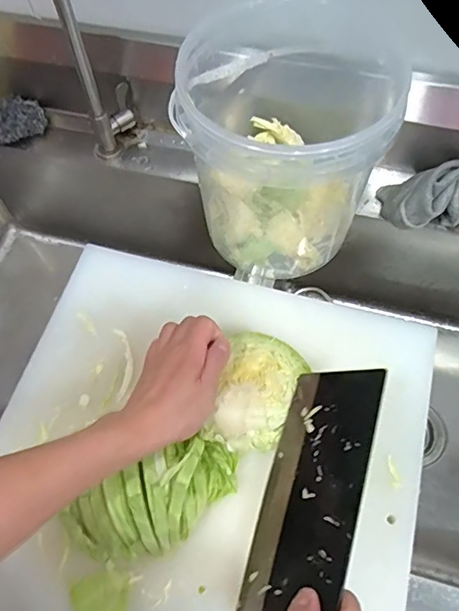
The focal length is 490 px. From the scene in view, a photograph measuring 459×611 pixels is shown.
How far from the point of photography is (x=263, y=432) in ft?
1.422

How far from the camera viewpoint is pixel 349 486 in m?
0.339

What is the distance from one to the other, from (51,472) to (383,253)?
571mm

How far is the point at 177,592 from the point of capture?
457mm

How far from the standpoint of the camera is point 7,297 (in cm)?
92.0

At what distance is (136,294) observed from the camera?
0.591 metres

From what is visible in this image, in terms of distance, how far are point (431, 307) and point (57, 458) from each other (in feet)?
2.230

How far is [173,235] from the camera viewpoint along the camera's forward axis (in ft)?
2.977

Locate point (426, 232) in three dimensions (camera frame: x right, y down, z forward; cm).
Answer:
(26.6, -9.9, 67.0)

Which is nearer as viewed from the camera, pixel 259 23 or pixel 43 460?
pixel 43 460

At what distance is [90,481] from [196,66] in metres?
0.411

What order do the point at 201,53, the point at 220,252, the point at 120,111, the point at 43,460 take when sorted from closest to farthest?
the point at 43,460, the point at 201,53, the point at 220,252, the point at 120,111

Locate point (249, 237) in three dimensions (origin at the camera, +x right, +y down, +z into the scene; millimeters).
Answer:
(26, -87, 631)

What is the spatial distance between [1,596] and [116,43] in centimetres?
66.3

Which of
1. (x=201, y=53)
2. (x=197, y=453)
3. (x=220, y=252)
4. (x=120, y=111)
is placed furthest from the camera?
(x=120, y=111)

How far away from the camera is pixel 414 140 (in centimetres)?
68.5

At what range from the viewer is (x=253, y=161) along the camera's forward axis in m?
0.446

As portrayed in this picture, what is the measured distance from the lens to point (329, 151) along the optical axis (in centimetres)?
43.6

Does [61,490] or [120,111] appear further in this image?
[120,111]

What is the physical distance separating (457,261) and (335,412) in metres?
0.420

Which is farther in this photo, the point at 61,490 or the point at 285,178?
the point at 285,178

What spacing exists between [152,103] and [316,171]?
1.219 feet

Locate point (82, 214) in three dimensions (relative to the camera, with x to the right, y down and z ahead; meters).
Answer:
(-0.283, -0.176, 0.944)
